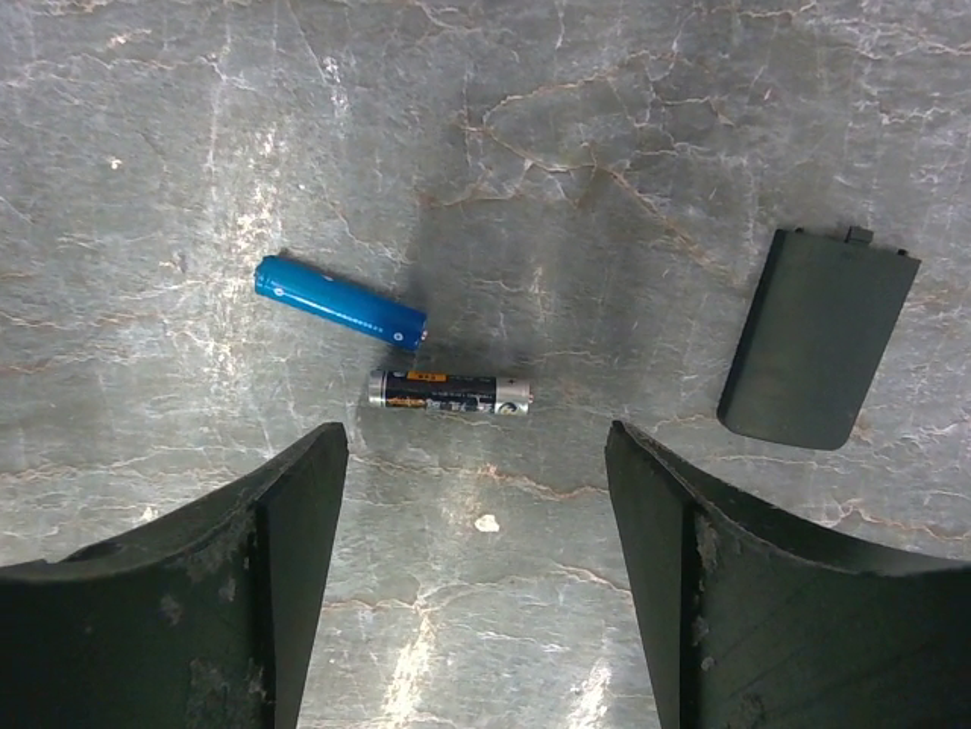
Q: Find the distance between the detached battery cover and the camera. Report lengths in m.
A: about 0.154 m
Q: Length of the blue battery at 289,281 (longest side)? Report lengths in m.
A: about 0.043 m
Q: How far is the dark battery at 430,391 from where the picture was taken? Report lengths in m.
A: about 0.153 m
